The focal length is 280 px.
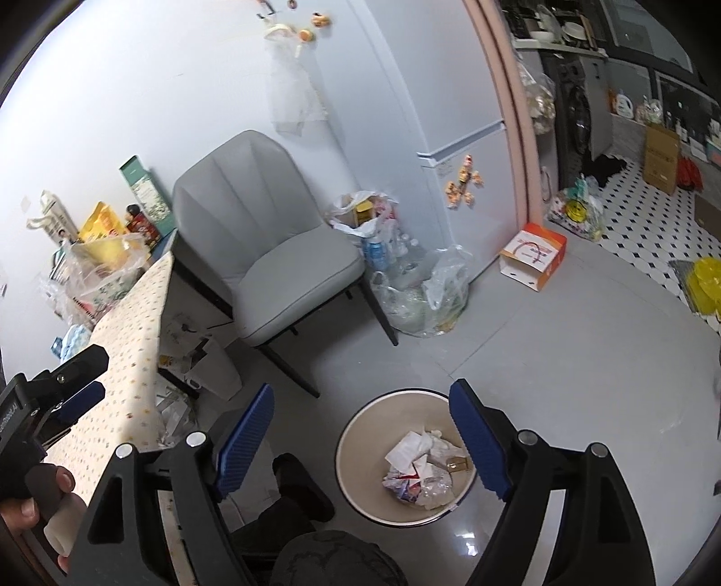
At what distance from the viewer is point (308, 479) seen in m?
0.777

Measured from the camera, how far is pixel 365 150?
3.056 feet

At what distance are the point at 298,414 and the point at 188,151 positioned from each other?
1.130m

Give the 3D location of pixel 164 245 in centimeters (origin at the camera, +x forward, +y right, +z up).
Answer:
(72.4, -64.2, 20.9)

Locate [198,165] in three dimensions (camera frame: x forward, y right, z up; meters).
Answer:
(0.824, -0.622, 0.551)

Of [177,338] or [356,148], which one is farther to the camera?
[177,338]

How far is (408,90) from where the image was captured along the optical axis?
55.3 centimetres

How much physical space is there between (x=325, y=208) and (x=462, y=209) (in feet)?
2.054

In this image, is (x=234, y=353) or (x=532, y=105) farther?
(x=234, y=353)

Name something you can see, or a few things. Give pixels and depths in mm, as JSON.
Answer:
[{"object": "orange-white box", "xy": [534, 255], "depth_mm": 917}, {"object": "white fridge", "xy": [464, 135], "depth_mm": 706}]

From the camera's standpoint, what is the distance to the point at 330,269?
76.3 centimetres

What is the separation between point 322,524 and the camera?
0.695 metres

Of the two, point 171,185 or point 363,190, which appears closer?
point 171,185

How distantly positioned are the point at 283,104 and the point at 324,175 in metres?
0.377

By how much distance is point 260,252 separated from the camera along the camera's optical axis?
100.2 cm

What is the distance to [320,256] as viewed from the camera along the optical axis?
82.8 centimetres

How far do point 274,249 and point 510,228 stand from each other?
0.979m

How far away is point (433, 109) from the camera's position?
61.3cm
